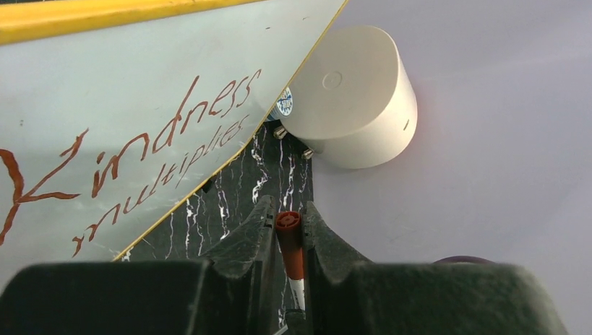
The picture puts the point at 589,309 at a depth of 21.3 inches.
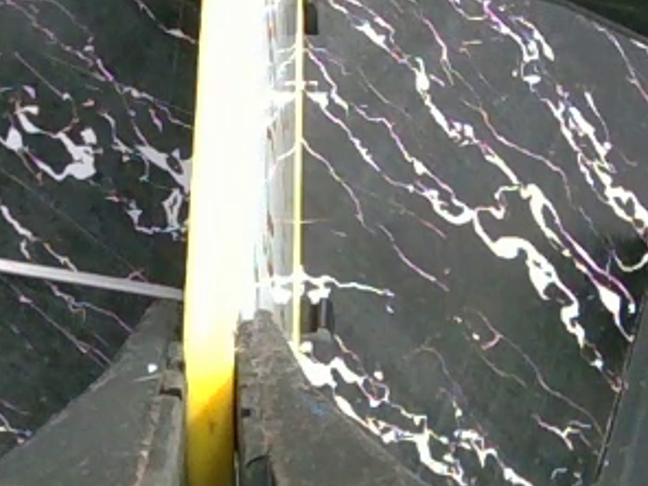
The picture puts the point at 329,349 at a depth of 17.1 inches.
